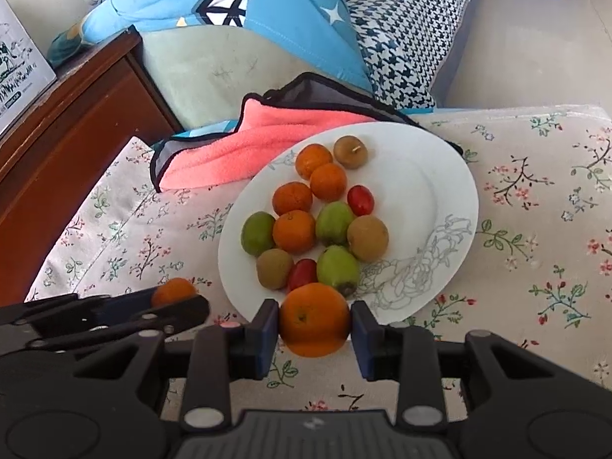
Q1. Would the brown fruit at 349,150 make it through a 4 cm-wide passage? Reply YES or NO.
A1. YES.

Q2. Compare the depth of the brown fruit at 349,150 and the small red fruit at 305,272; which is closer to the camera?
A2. small red fruit

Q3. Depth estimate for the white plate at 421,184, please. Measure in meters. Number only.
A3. 0.272

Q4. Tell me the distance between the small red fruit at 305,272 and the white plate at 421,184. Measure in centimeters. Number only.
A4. 11.0

